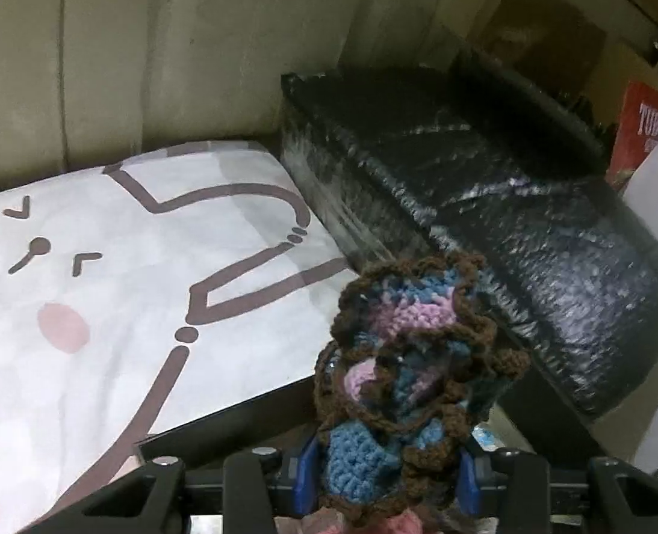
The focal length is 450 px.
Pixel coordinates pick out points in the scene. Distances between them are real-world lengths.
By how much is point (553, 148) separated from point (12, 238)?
464mm

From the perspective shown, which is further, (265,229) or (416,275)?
(265,229)

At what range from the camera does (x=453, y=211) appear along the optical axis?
28.1 centimetres

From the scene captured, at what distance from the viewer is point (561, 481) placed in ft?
0.27

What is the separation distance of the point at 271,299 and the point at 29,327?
162mm

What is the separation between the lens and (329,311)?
29.8 centimetres

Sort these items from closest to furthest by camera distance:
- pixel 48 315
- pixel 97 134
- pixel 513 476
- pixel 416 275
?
pixel 513 476, pixel 416 275, pixel 48 315, pixel 97 134

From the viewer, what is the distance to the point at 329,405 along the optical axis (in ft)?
0.42

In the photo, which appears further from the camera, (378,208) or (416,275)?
(378,208)

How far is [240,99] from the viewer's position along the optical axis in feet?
1.27

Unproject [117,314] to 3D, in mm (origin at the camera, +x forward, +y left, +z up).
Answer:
(256, 133, -25)

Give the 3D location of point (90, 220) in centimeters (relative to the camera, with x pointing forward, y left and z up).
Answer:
(30.2, 17.9, 3.9)

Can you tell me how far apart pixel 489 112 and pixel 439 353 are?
351mm

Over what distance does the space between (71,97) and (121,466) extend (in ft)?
0.89

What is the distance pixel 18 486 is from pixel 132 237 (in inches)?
7.36

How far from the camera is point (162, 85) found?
0.34 m

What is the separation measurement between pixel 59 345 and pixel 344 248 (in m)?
0.22

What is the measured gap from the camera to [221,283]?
0.29 m

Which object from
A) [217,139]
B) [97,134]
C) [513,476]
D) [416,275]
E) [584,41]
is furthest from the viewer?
[584,41]

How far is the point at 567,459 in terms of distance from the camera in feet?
0.67

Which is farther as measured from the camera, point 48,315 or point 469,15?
point 469,15

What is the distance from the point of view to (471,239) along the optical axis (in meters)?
0.27

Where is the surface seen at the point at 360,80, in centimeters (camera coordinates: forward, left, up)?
(38.0, -2.4, 16.9)
